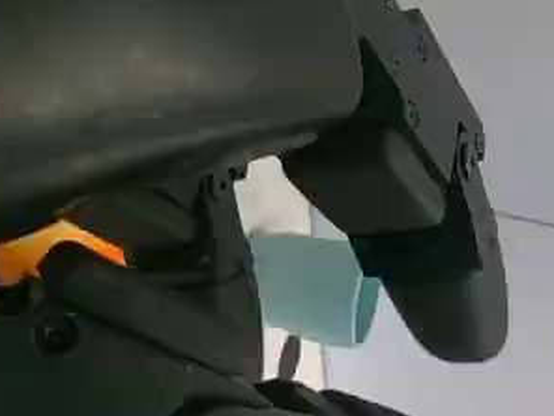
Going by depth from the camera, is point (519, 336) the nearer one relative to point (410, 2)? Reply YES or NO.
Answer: NO
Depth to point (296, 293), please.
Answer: 53.6 centimetres
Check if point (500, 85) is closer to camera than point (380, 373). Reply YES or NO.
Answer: YES
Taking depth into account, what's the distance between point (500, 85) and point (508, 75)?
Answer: 0.9 centimetres
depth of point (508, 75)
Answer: 52.0 centimetres
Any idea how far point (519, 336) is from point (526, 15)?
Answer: 29.6 centimetres
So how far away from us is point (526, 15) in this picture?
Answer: 49.1 centimetres
